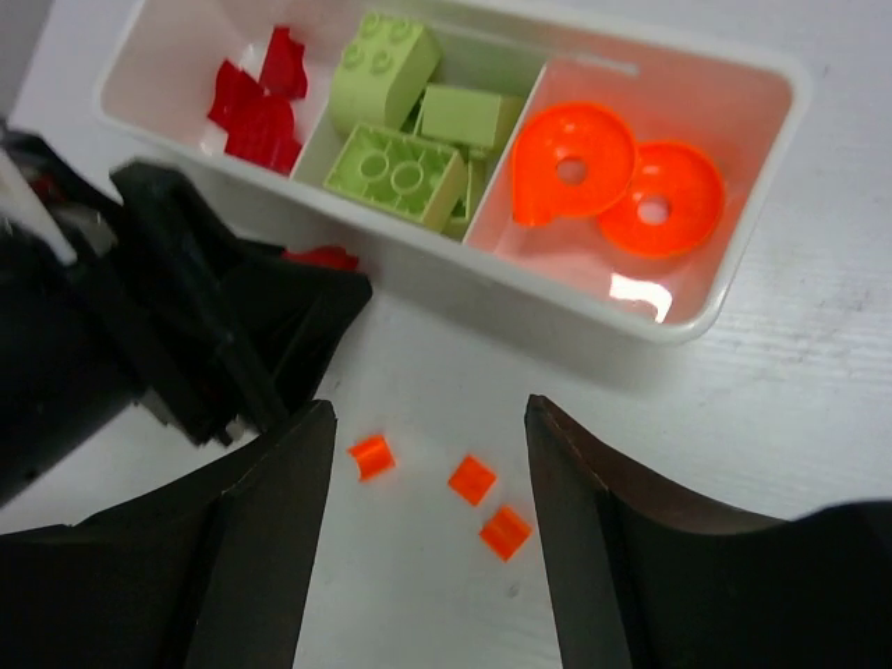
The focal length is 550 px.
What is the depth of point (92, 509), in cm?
29.2
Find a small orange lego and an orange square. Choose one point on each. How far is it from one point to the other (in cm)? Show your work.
Small orange lego: at (506, 530), depth ≈ 22.7 cm
Orange square: at (471, 480), depth ≈ 23.6 cm
Difference in the image plane ≈ 2.3 cm
Depth difference = 23.6 - 22.7 = 0.9 cm
Total distance = sqrt(difference in the image plane^2 + depth difference^2) = sqrt(2.3^2 + 0.9^2) = 2.5 cm
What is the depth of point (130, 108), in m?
0.27
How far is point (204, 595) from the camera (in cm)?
7.1
